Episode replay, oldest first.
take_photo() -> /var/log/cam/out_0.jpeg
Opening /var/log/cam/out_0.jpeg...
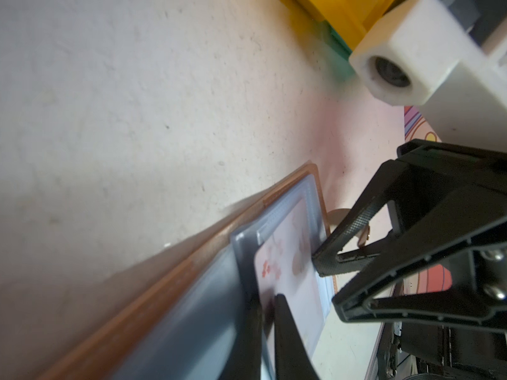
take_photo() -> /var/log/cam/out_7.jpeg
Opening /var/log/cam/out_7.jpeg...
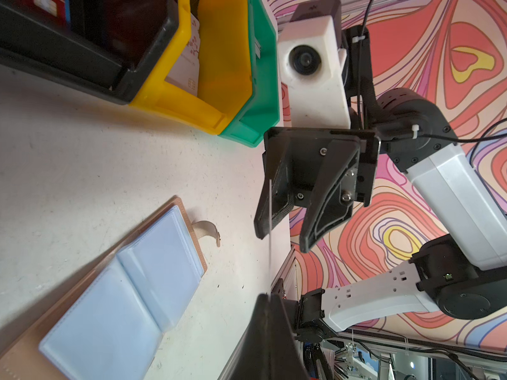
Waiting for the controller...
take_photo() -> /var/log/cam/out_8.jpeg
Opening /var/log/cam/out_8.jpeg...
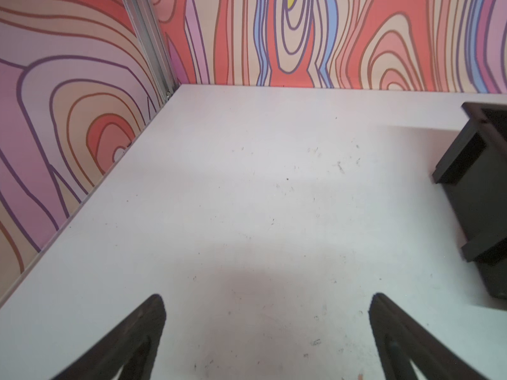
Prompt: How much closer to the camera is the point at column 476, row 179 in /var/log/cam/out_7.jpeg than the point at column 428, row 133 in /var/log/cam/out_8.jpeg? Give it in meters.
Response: 0.064 metres

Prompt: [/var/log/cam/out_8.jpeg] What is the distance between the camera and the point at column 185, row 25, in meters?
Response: 0.418 metres

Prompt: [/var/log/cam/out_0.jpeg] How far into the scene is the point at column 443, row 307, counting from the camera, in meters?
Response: 0.100 metres

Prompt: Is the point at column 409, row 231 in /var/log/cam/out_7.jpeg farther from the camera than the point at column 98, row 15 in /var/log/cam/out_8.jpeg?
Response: Yep

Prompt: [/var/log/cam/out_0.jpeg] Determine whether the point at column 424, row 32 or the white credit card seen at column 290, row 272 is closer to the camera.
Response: The point at column 424, row 32

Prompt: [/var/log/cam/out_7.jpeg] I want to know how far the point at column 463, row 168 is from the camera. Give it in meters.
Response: 0.227 metres

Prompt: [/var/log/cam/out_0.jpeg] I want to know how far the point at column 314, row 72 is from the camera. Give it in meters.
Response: 0.138 metres

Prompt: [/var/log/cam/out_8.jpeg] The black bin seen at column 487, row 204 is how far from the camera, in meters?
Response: 0.169 metres

